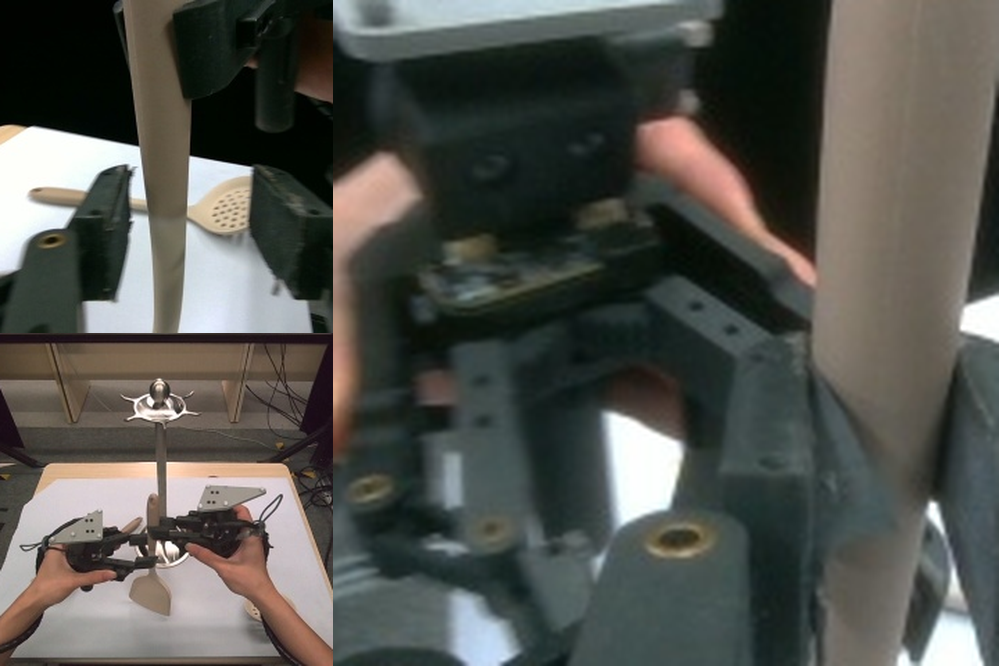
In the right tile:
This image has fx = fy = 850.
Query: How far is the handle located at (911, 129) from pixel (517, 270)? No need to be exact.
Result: ~0.11 m.
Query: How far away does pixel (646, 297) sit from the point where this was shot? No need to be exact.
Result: ~0.18 m.
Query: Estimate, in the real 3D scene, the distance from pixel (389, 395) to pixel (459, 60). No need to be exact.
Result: ~0.06 m.
